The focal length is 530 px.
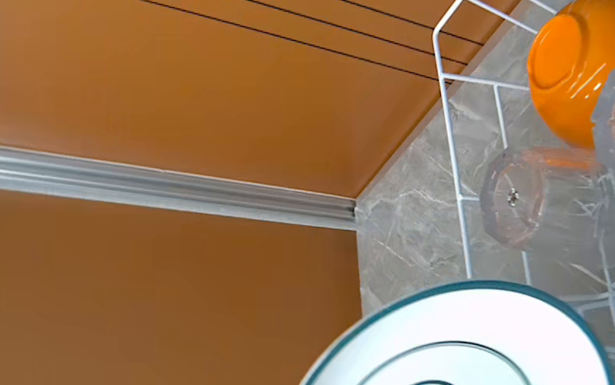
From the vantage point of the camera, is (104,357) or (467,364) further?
(104,357)

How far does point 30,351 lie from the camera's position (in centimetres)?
73.0

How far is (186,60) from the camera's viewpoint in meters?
0.66

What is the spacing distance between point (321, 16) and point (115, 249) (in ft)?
1.49

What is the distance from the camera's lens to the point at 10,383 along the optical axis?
707 millimetres

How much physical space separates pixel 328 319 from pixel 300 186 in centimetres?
21.7

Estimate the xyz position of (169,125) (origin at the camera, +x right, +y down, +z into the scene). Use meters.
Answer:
(-0.188, -0.086, 0.771)

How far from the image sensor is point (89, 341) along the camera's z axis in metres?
0.76

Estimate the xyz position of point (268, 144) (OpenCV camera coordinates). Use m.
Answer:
(-0.053, -0.066, 0.814)

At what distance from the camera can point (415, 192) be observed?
2.353 feet

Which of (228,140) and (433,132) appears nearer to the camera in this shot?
(433,132)

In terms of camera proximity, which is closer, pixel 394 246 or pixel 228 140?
pixel 394 246

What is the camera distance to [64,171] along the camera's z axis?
832 mm

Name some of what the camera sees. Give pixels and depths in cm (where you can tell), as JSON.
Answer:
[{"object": "orange bowl", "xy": [598, 53], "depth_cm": 34.8}, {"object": "dish rack", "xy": [443, 37]}]

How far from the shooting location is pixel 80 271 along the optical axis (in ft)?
2.60

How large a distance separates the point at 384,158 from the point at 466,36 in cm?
26.5

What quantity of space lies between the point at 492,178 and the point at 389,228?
1.329ft

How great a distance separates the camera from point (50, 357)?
0.73m
